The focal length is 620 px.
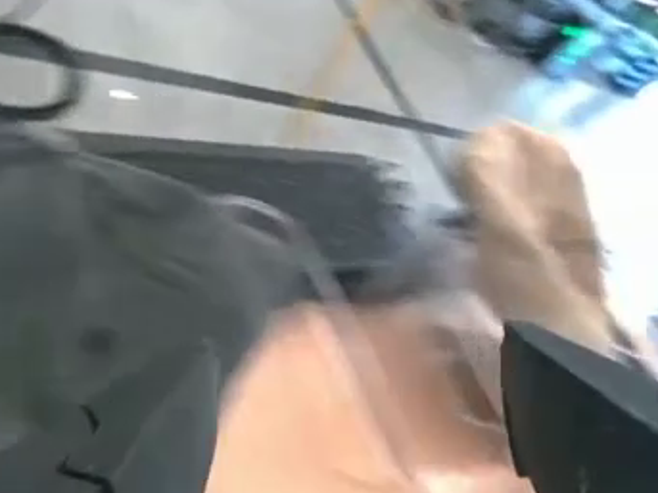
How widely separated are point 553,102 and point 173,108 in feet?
8.082

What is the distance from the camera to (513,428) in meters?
0.103

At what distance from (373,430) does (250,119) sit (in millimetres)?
1480

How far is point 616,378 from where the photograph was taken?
83 mm

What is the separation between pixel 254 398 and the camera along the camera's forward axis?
331mm

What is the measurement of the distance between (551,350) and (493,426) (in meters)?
0.376

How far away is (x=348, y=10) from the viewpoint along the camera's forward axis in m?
2.600

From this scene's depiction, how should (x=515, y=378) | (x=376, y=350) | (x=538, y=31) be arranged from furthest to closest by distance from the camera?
(x=538, y=31) > (x=376, y=350) > (x=515, y=378)

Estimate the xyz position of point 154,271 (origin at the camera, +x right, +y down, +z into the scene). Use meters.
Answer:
(-0.091, 0.013, 0.318)

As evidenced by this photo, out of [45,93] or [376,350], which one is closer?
[376,350]

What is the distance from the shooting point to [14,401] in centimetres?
24.9

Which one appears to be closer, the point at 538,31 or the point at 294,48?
the point at 294,48

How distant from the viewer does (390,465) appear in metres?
0.368

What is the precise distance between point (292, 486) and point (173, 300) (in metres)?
0.113

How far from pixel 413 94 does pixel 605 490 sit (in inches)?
97.89

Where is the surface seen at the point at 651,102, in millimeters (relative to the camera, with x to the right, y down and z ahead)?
(1786, -801, 3507)

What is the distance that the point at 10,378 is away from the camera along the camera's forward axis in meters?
0.252

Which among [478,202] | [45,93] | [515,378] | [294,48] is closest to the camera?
[515,378]

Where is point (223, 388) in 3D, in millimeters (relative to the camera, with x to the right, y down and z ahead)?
(-55, 73, 320)

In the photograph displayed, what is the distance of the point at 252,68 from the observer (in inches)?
75.44

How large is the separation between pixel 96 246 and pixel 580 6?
3.333 metres

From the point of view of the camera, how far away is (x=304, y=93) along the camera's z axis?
201.6 cm

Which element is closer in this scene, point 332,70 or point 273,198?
point 273,198
